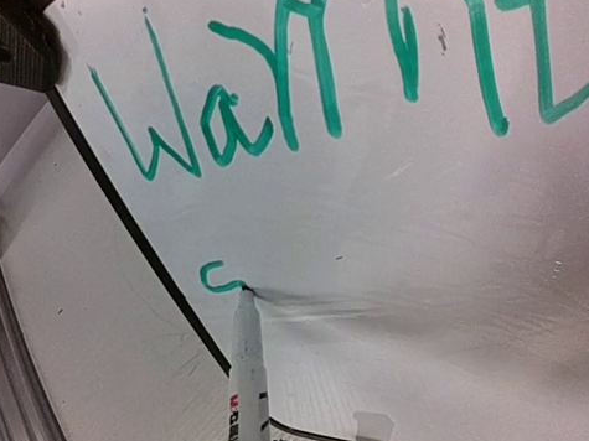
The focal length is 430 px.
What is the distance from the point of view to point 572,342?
10.1cm

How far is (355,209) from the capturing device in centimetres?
10.4

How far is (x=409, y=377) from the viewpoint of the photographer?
136 millimetres

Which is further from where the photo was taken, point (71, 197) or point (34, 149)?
point (34, 149)

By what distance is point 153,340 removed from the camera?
274 millimetres

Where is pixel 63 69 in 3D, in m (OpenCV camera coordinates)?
(-0.066, -0.045, 0.107)

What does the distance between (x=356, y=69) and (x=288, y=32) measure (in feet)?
0.052

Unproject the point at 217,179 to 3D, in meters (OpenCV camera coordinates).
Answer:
(-0.021, -0.011, 0.113)

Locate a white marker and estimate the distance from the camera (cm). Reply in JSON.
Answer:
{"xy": [247, 392], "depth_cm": 9.8}

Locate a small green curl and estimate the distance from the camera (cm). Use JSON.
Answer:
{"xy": [221, 276], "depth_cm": 13.8}

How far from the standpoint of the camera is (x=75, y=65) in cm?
10.4

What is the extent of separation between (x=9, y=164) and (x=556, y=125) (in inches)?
24.22

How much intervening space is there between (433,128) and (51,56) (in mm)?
101

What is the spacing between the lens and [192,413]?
0.239m

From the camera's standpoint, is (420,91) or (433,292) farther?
(433,292)

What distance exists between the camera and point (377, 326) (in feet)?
0.412

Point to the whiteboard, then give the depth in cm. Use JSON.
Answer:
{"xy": [460, 266], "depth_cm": 10.2}

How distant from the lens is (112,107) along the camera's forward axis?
0.110m

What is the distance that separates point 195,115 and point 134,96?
0.062ft

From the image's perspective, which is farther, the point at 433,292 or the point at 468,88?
the point at 433,292
